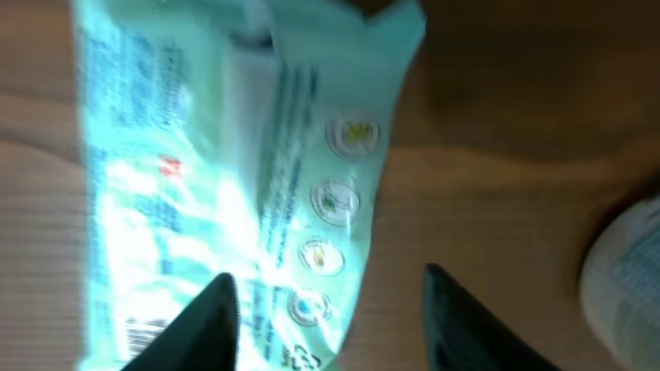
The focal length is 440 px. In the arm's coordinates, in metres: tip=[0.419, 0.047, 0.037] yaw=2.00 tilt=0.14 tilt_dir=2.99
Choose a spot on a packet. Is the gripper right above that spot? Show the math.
Packet: pixel (240, 73)
Where the gripper would land: (310, 226)
Error right in the image ≈ -0.018 m
Error up in the image ≈ 0.045 m
Image right, in the arm's axes = (cos(yaw), sin(yaw)) = (cos(2.00), sin(2.00)) = (-0.416, 0.909)
Image up, in the arm's axes = (-sin(yaw), cos(yaw)) = (-0.909, -0.416)
Move = error right × image right + error up × image up = -0.018 × (-0.416, 0.909) + 0.045 × (-0.909, -0.416) = (-0.033, -0.035) m
Goal = tip + move = (0.419, 0.047) + (-0.033, -0.035) = (0.386, 0.012) m
Length of the move = √((-0.033)² + (-0.035)²) = 0.048 m
Lined up (within 0.02 m)? 0.048 ≥ 0.02, so no
